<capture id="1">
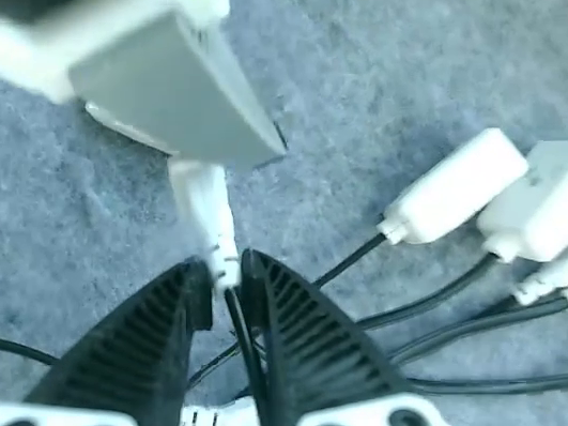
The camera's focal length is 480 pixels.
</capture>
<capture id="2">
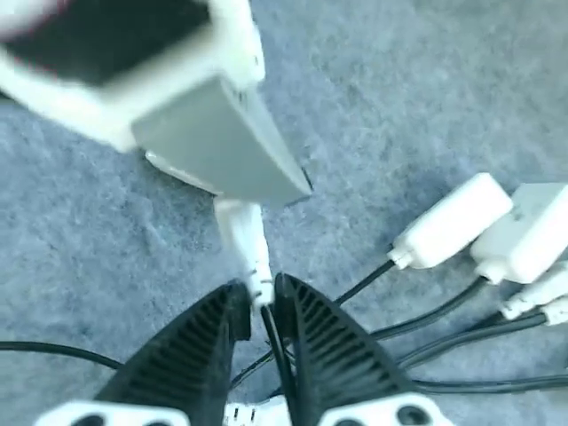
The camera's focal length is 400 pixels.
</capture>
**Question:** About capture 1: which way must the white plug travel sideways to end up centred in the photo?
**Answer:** left

